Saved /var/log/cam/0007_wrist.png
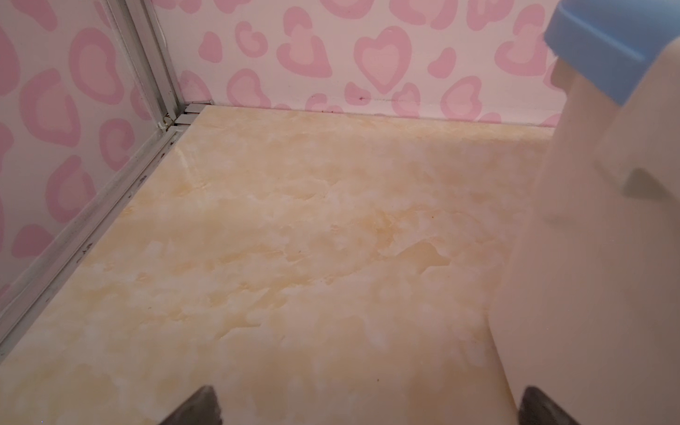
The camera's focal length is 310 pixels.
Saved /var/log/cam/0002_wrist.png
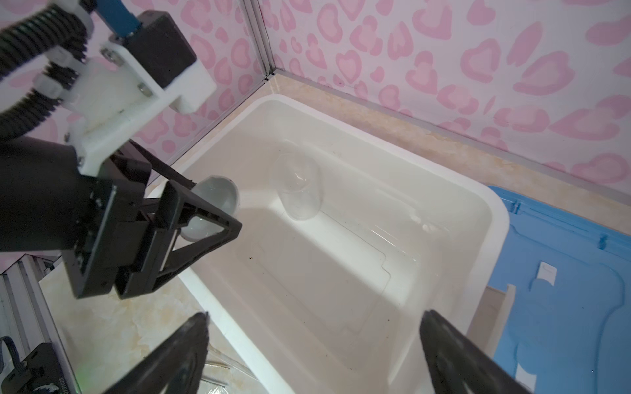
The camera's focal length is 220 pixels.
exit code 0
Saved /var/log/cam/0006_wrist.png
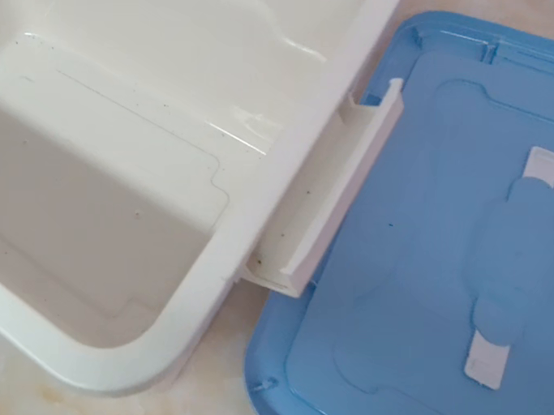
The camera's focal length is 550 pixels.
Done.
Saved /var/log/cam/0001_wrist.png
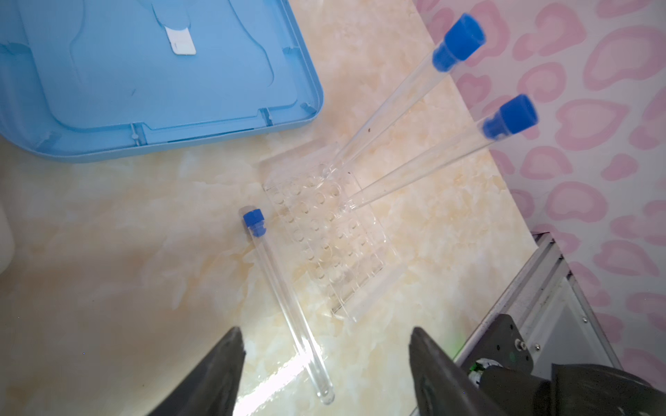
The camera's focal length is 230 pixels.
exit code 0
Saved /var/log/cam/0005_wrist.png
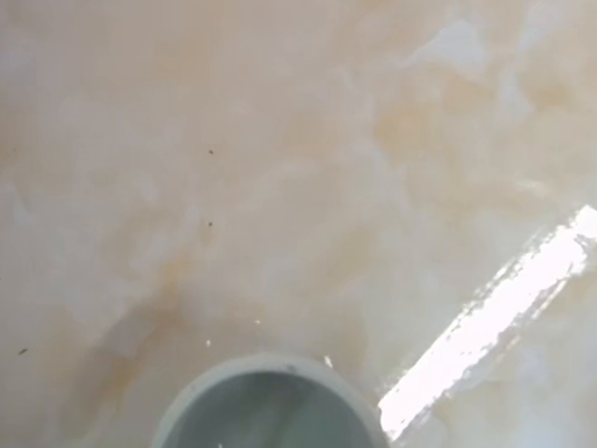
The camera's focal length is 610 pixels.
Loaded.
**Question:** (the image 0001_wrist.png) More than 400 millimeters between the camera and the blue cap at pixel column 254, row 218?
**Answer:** No.

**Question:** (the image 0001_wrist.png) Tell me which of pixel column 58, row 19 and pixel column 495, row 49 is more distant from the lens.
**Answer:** Pixel column 495, row 49.

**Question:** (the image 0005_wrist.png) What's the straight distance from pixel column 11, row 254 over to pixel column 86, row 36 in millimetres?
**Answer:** About 52 millimeters.

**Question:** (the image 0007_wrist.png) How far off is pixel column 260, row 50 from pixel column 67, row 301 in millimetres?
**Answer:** About 327 millimeters.

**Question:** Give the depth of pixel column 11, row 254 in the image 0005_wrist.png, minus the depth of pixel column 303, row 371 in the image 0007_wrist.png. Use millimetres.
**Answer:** -48 millimeters.

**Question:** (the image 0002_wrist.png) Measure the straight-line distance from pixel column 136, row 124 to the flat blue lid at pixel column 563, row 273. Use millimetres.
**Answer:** About 501 millimeters.

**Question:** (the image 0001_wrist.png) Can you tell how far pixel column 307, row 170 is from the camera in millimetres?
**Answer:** About 242 millimeters.

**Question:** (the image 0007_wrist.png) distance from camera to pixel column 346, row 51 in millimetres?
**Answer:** About 410 millimeters.

